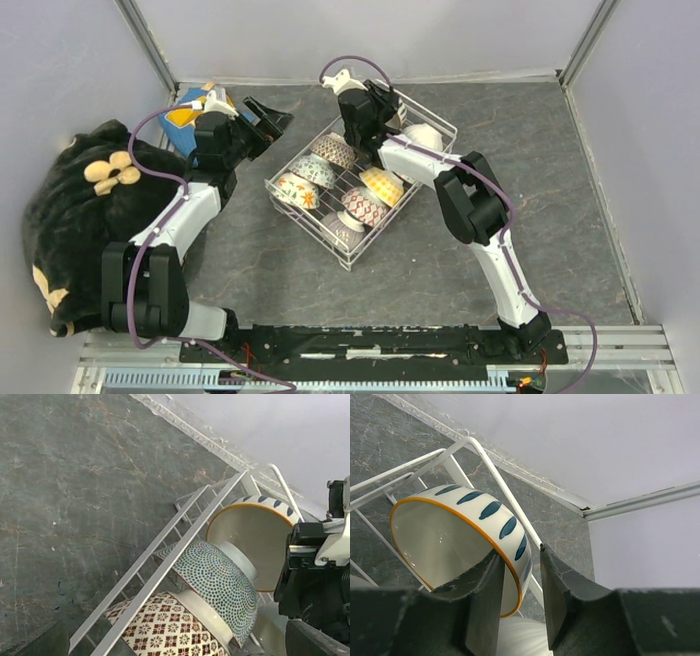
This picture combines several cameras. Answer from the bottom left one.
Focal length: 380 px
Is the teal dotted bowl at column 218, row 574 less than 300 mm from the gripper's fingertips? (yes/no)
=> yes
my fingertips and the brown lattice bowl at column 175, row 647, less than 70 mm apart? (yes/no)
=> no
